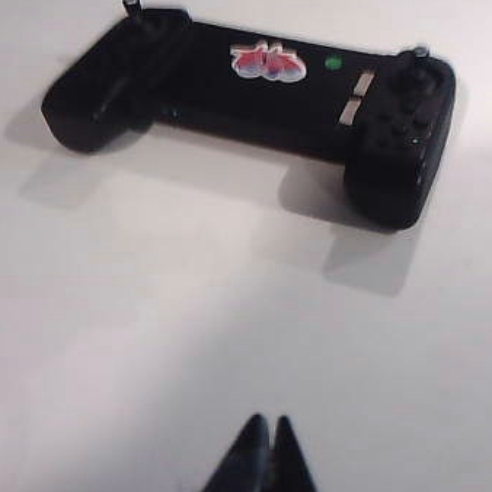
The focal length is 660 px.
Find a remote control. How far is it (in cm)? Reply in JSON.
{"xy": [371, 112], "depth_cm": 34.4}
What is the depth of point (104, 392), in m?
0.284
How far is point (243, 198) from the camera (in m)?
0.356
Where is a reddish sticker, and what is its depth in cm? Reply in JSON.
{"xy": [271, 61], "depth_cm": 39.2}
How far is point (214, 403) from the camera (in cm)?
27.9
